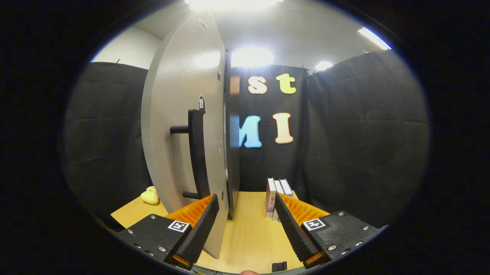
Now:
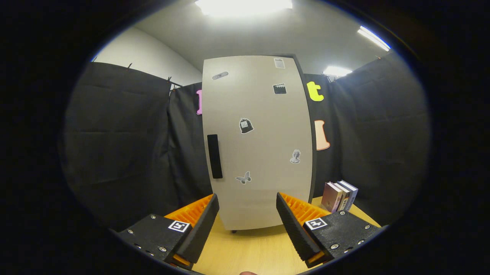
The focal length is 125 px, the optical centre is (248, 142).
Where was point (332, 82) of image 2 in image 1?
[310, 75]
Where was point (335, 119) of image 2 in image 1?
[305, 113]
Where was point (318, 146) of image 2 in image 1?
[279, 139]
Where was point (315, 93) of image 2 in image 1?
[287, 86]
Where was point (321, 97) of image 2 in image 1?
[293, 89]
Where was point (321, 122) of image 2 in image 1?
[287, 115]
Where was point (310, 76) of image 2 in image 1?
[286, 68]
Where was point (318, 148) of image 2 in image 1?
[279, 141]
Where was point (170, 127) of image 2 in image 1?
hidden
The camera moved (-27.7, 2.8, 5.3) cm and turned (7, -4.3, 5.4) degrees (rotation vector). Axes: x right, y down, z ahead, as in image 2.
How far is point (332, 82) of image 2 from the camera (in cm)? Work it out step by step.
Same point in image 1: (310, 75)
Lens distortion: too large to triangulate
Depth by eye ≈ 100.3 cm
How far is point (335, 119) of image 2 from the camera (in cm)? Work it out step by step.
Same point in image 1: (305, 113)
Lens distortion: too large to triangulate
Depth by eye ≈ 102.9 cm
